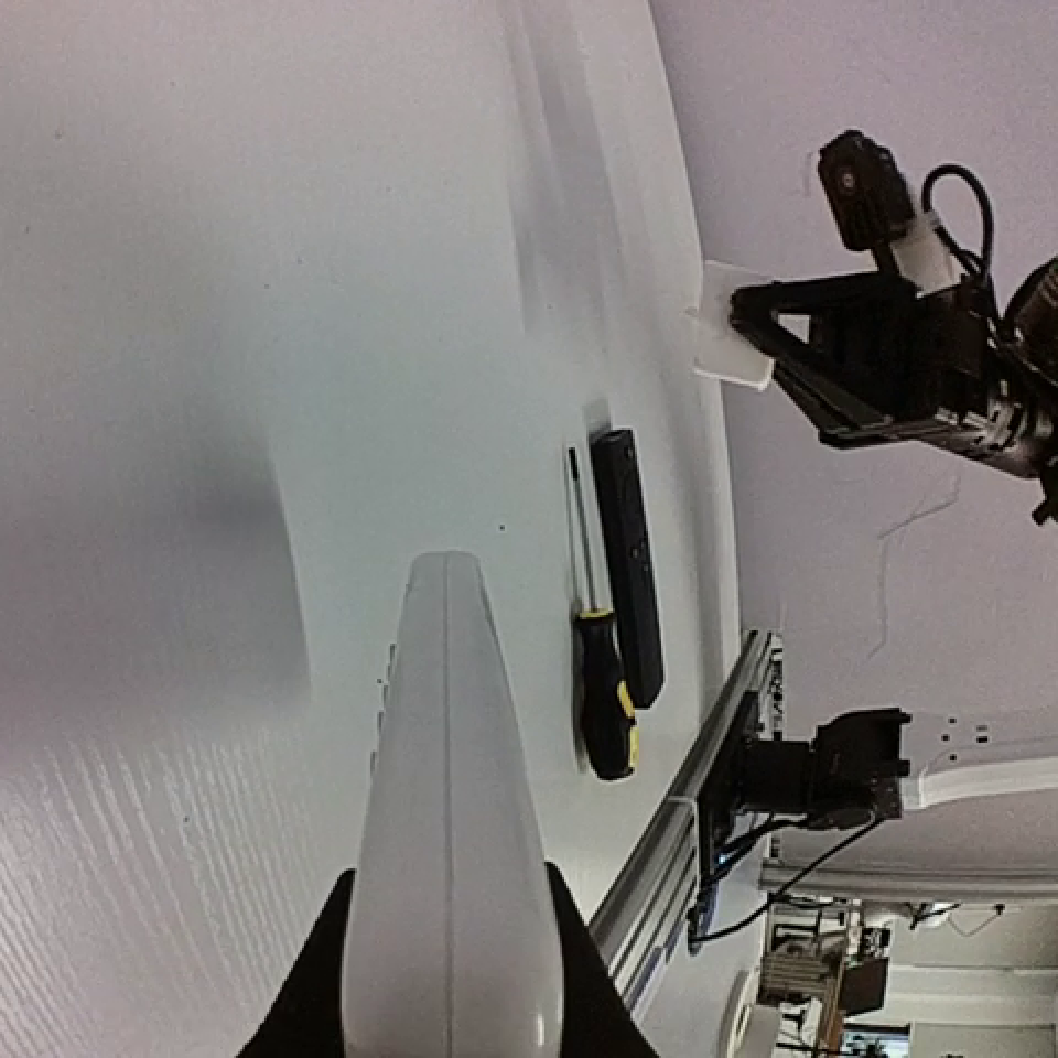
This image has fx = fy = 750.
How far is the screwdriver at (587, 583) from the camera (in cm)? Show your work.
Physical span ≈ 15.5 cm
Endpoints: (569, 451), (616, 778)
Span in the image = √((616 - 569)² + (778 - 451)²) = 330 px
Distance = focal length · physical span / span in the image = 750 · 15.5 / 330 = 35.2 cm
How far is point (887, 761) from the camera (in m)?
0.477
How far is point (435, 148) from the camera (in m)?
0.260
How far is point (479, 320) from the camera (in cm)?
28.0
